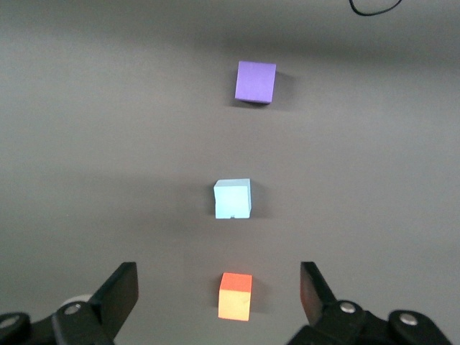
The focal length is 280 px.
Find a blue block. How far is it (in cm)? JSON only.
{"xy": [232, 193], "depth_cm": 48.7}
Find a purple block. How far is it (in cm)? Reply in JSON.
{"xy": [256, 75], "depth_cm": 45.7}
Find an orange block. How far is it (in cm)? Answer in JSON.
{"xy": [235, 285], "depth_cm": 55.1}
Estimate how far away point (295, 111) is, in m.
0.52
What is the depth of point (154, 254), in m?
0.60
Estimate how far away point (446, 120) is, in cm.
49.2
